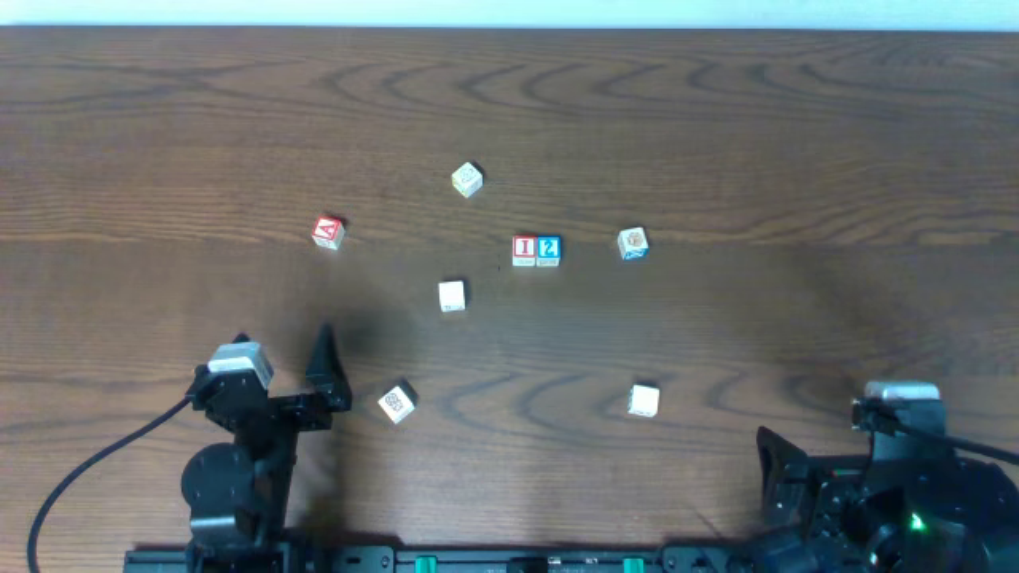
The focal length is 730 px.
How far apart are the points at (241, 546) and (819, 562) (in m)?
0.520
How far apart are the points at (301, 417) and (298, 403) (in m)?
0.032
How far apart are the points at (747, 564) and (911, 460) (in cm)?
31.2
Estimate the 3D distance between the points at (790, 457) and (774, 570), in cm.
20.9
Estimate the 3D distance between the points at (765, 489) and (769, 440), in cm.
3.9
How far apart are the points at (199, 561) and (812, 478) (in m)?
0.500
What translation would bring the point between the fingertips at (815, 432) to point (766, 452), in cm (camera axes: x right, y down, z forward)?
-4.9, 1.3, -2.0
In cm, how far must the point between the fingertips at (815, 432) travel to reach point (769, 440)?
6.8
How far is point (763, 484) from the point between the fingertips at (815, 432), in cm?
7.9
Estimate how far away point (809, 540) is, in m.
0.533
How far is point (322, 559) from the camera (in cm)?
73.3
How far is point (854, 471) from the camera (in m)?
0.517
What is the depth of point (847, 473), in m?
0.517
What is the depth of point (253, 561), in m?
0.620
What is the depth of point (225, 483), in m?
0.572
